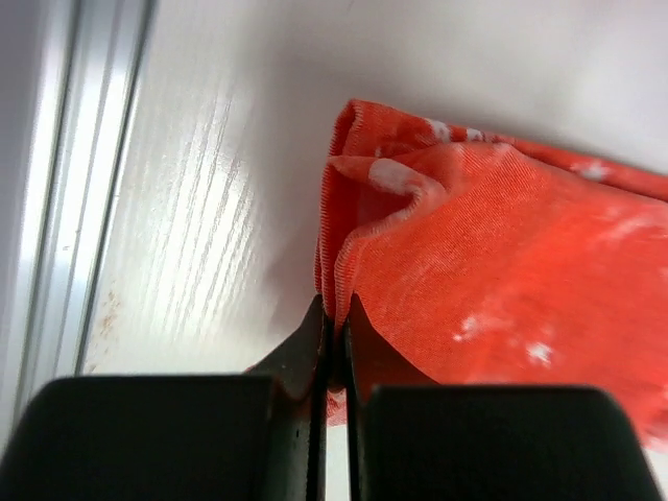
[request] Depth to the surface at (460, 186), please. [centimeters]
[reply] It's roughly 18.0 centimeters from the lens.
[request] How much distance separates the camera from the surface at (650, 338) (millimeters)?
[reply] About 248 millimeters from the camera.
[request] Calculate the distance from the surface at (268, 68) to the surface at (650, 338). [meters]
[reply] I get 0.267 meters.
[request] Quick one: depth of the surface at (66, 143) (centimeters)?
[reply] It's about 17.0 centimeters away.
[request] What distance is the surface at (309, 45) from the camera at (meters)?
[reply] Roughly 0.169 meters.
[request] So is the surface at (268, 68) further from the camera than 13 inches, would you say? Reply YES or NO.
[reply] NO
